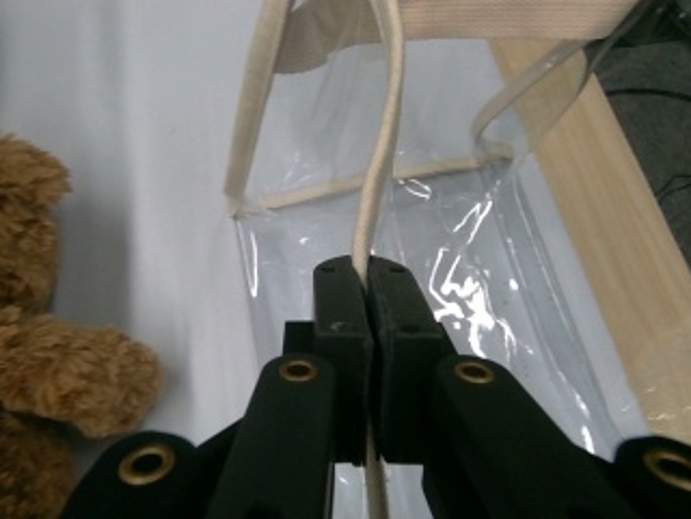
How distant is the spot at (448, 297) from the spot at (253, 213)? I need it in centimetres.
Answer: 13.8
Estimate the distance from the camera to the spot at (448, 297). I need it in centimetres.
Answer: 30.4
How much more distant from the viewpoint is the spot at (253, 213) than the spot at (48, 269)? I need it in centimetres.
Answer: 8.4
